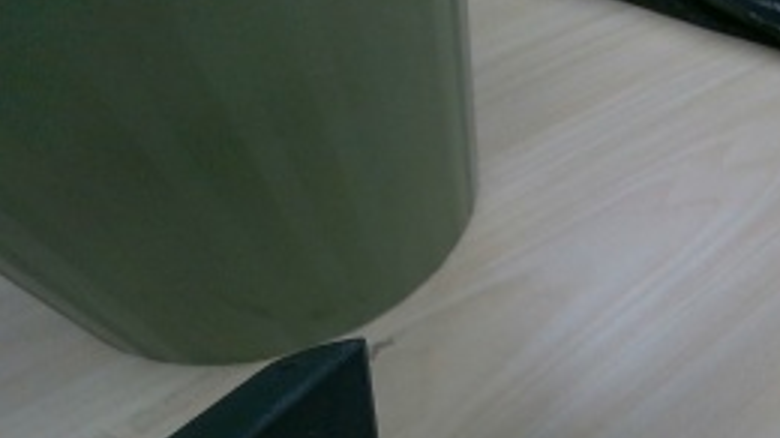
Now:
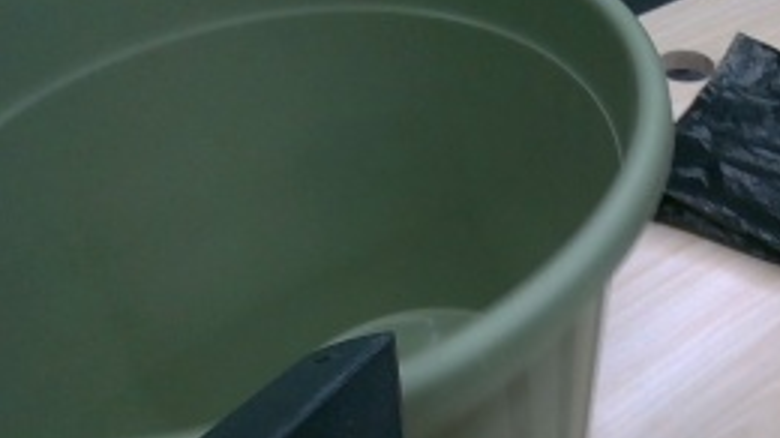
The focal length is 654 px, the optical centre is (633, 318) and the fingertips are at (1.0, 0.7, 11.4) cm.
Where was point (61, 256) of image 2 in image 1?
out of view
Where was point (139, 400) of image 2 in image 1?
out of view
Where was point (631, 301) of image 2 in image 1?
[538, 63]
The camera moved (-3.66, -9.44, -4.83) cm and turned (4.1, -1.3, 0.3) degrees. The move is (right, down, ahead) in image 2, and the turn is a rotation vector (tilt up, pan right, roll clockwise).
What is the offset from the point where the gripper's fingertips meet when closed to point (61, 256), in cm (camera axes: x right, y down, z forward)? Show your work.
In image 1: out of view, so can't triangulate
Depth ~ 23.3 cm
Right of the camera ~ -20.6 cm
Down from the camera ~ -2.2 cm
Offset = (right, down, depth) - fingertips = (-20.6, -2.2, 23.3) - (1.0, 0.7, 11.4) = (-21.6, -2.9, 11.9) cm
Between the fingers? no
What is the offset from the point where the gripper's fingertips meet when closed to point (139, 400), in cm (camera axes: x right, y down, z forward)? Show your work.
In image 1: out of view, so can't triangulate
Depth ~ 25.9 cm
Right of the camera ~ -19.8 cm
Down from the camera ~ 3.3 cm
Offset = (right, down, depth) - fingertips = (-19.8, 3.3, 25.9) - (1.0, 0.7, 11.4) = (-20.8, 2.6, 14.5) cm
Between the fingers? no
